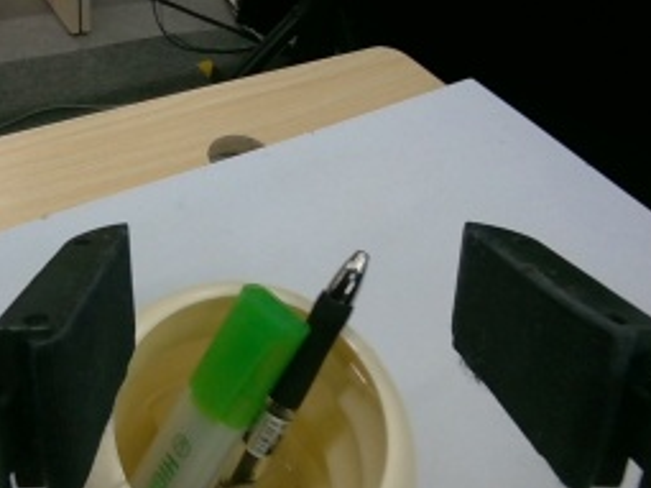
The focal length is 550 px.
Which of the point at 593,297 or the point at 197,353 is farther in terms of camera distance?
the point at 197,353

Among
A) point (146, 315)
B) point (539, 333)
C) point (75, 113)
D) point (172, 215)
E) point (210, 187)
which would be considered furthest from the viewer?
point (75, 113)

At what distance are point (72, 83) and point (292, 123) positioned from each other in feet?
3.936

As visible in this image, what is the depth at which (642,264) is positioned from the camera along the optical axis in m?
0.412

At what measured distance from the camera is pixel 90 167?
0.354 meters

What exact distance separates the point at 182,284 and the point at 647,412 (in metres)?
0.247

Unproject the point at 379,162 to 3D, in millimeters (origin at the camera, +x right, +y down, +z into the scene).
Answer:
(37, -60, 410)

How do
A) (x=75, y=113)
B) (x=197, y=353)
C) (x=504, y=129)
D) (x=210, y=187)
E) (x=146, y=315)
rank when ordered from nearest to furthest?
(x=146, y=315), (x=197, y=353), (x=210, y=187), (x=504, y=129), (x=75, y=113)

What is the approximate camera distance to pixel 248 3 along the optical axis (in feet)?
4.743

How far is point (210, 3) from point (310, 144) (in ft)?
5.502

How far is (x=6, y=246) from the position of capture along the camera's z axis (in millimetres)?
275

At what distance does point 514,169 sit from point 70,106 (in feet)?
4.031

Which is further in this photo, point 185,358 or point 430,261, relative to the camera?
point 430,261

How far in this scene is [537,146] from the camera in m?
0.477

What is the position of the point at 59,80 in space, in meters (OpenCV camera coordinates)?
(-0.711, -0.439, 1.381)

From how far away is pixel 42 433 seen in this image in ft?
0.216

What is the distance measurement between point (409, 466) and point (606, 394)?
98 millimetres

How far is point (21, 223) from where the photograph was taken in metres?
0.286

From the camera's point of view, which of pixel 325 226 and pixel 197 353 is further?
pixel 325 226

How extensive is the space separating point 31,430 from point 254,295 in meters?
0.104

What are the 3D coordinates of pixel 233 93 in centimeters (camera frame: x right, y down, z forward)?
(-7.7, -12.6, 45.0)

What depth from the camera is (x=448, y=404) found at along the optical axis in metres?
0.295

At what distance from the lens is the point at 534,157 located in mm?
466
